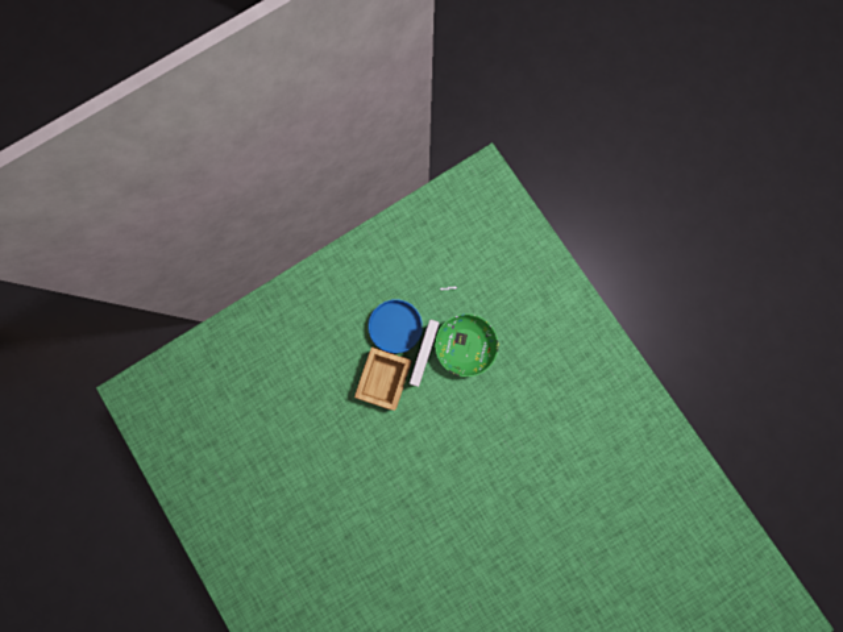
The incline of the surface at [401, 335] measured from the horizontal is 0°.
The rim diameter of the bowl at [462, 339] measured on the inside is 11 cm.
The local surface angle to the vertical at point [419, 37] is 0°.
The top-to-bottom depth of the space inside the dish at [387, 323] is 2 cm.
